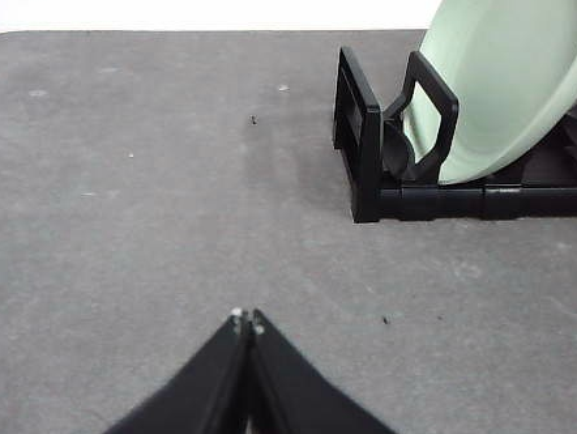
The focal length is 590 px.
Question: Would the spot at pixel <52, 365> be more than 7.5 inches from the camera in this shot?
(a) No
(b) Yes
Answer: b

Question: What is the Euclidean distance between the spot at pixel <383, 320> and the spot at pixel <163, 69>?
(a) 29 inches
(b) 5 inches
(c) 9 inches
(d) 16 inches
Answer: d

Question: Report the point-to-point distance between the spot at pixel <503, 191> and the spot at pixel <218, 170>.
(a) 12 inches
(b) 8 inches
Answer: b

